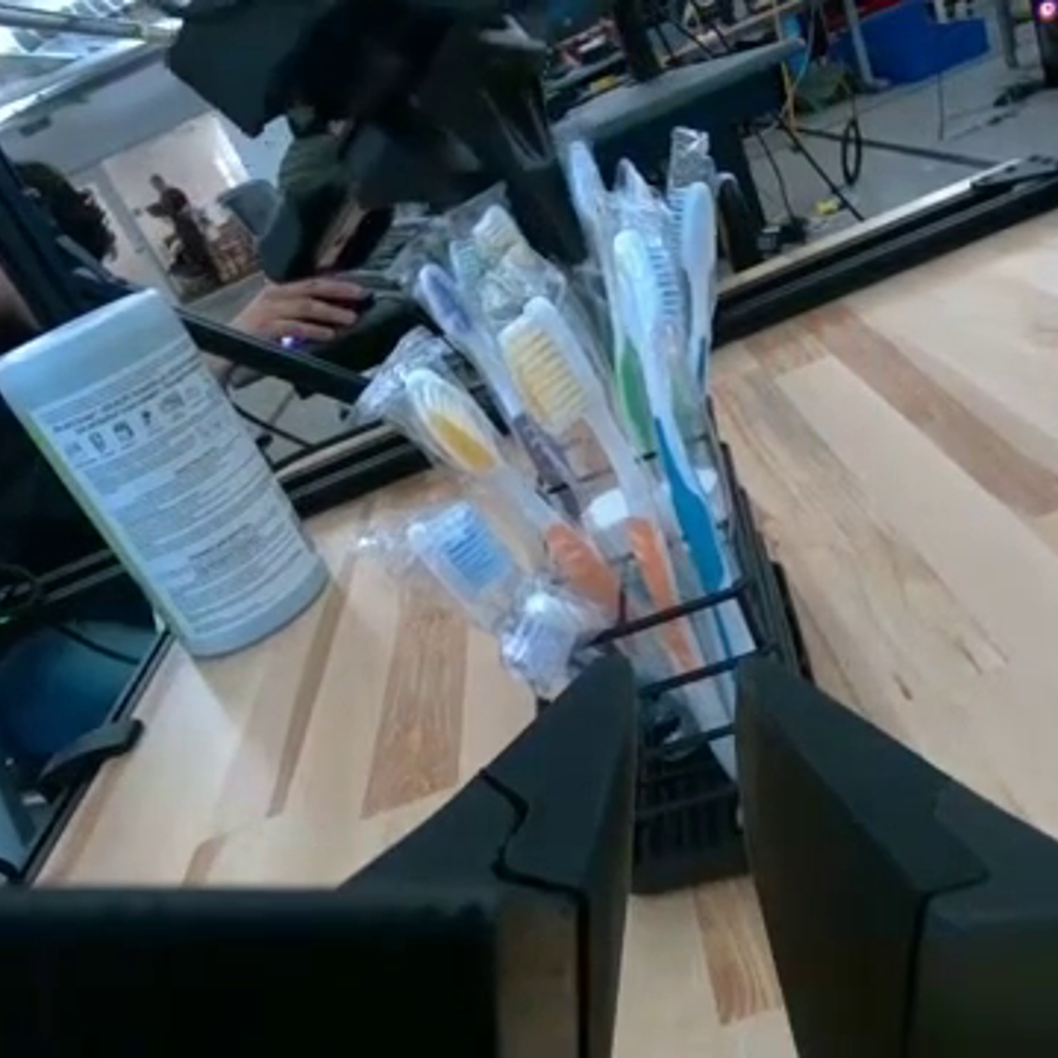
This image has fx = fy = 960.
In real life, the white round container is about 213 millimeters long.
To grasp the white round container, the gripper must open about 100 millimeters.
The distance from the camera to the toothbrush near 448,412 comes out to 227 millimeters.
